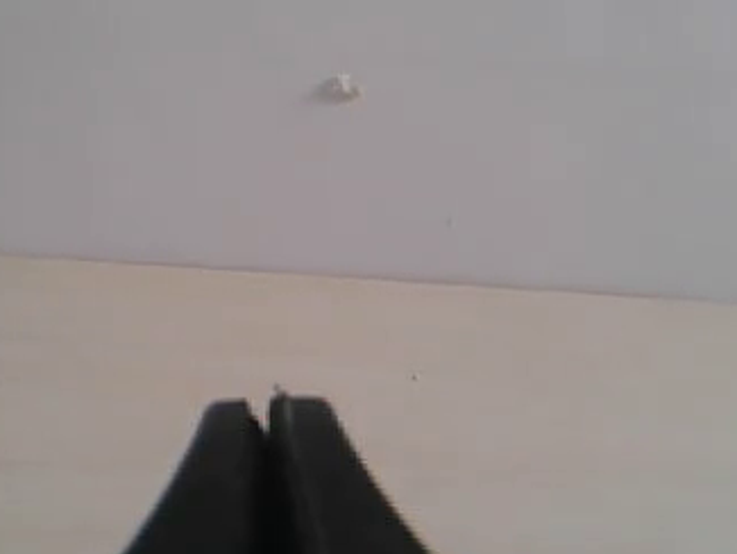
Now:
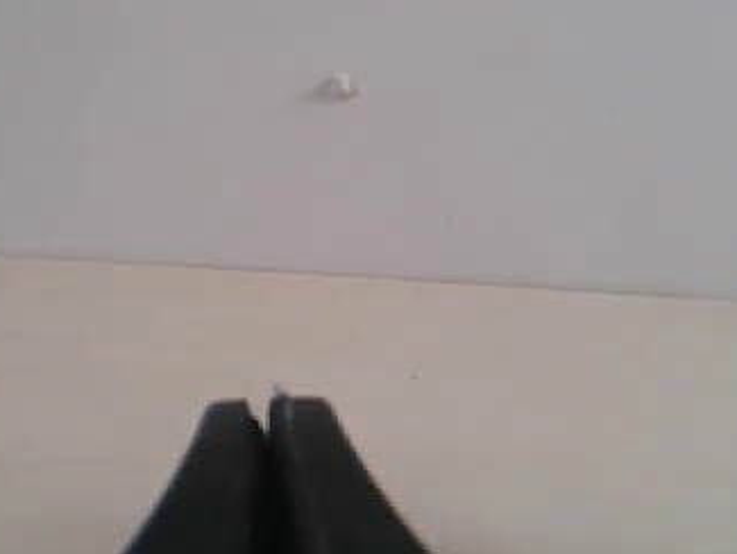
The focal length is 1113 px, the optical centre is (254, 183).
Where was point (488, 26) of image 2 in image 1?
[489, 27]
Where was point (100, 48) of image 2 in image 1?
[101, 51]
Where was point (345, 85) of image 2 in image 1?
[346, 85]
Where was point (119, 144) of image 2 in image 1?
[120, 146]
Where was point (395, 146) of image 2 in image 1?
[396, 147]
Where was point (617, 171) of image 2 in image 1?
[619, 171]
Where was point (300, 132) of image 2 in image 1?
[301, 134]
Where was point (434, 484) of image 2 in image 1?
[435, 487]
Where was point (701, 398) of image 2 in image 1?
[703, 399]
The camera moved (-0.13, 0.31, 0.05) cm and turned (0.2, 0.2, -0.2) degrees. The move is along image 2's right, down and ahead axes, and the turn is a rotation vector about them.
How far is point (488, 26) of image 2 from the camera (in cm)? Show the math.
In image 1: (489, 27)
Lens distortion: small
With the camera's turn undone = (489, 27) rotated by (-0.2, -0.2, 0.2) degrees = (485, 32)
Parallax in y = 32 - 26 = 6 px, too small to triangulate
Depth by eye ≈ 57.4 cm
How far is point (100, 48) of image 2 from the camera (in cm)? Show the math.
In image 1: (101, 51)
Lens distortion: small
With the camera's turn undone = (101, 51) rotated by (-0.2, -0.2, 0.2) degrees = (98, 54)
Parallax in y = 54 - 48 = 6 px, too small to triangulate
Depth by eye ≈ 56.8 cm
